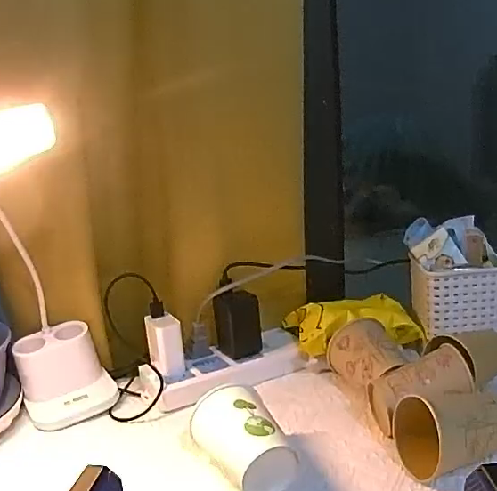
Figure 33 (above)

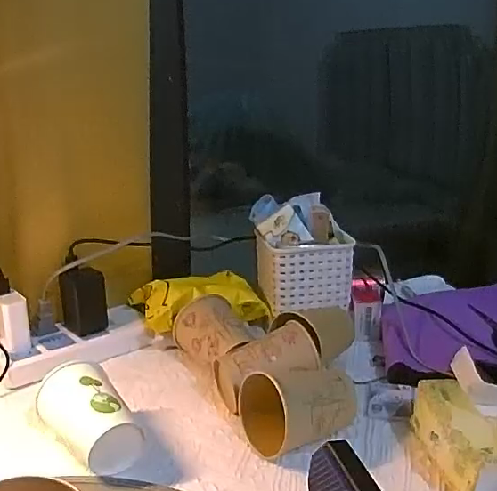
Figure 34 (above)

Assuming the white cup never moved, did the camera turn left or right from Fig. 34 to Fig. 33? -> left
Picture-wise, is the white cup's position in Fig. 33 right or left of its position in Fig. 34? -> right
